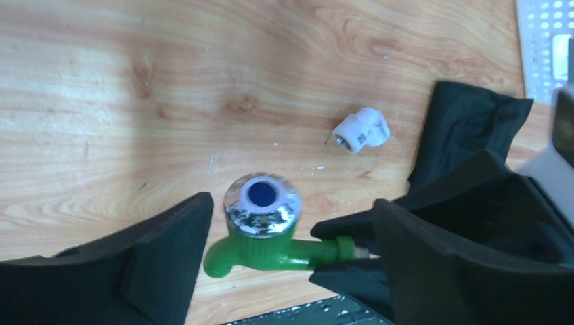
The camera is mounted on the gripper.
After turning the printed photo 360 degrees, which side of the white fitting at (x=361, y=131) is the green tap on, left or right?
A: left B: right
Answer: A
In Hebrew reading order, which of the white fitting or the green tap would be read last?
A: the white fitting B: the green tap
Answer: B
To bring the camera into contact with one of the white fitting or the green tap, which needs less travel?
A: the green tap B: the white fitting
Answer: A
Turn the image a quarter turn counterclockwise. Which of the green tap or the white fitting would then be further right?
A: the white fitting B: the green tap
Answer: B
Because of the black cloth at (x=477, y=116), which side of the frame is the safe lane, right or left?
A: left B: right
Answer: A
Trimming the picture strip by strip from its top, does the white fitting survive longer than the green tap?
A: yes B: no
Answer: B
